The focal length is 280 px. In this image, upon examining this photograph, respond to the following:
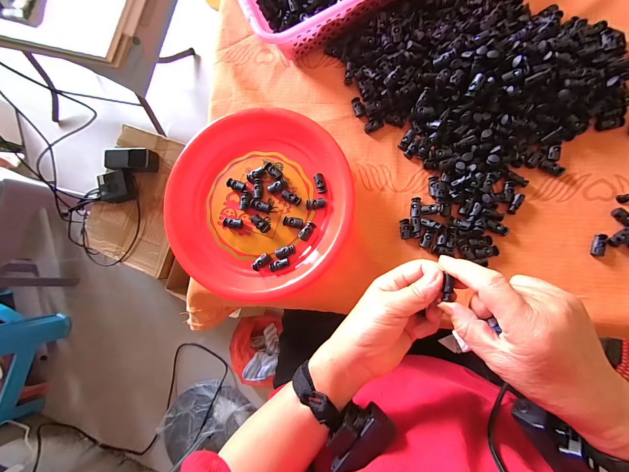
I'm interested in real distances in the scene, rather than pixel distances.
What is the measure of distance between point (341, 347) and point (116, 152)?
0.820 meters

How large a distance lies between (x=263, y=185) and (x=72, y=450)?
3.932 ft

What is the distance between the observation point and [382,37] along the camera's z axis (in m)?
0.383

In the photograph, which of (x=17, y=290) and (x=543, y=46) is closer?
(x=543, y=46)

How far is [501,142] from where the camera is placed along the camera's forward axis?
35.8cm

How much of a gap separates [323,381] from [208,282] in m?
0.197

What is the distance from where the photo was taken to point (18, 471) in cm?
75.0

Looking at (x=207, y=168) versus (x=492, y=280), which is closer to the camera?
(x=492, y=280)

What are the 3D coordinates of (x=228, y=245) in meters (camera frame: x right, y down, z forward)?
(-0.122, 0.014, 0.398)

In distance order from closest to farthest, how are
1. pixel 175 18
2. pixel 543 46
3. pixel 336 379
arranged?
pixel 336 379
pixel 543 46
pixel 175 18

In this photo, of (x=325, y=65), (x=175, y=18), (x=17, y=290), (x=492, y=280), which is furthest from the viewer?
(x=17, y=290)

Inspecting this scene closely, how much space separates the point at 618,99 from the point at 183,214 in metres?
0.575

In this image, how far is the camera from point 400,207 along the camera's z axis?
0.384m

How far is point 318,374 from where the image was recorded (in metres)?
0.274

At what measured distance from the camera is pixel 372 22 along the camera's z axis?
38.7cm

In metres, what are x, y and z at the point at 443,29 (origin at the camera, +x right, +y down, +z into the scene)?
(0.170, -0.272, 0.370)

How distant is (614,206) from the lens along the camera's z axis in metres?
0.348

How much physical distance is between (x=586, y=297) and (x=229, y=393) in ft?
2.962

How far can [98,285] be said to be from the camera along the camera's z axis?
1033 mm

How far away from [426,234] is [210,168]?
1.043 feet

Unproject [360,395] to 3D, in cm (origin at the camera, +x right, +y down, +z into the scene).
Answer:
(5.7, 19.9, 34.9)

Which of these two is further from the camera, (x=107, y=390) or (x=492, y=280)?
(x=107, y=390)

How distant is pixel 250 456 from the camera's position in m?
0.272
